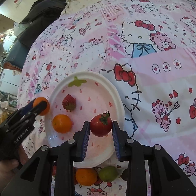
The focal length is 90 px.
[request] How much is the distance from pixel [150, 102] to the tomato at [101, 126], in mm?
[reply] 86
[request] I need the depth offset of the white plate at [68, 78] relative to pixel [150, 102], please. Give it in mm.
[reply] 78
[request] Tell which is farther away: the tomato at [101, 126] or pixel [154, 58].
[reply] pixel [154, 58]
